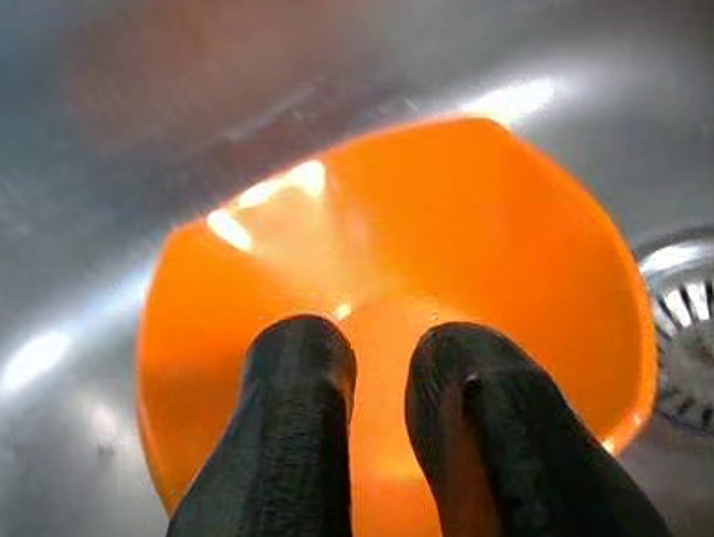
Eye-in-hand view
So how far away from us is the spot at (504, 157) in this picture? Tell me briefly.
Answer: 0.291 m.
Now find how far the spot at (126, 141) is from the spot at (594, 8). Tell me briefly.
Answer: About 0.218 m, straight-line.
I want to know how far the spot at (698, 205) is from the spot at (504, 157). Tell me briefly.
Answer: That's roughly 0.094 m.
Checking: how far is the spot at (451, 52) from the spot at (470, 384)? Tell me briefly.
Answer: I get 0.295 m.
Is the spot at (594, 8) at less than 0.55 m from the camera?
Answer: yes
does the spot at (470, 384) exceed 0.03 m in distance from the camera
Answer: yes
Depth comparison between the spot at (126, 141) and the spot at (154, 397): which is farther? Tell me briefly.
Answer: The spot at (126, 141) is the farther one.
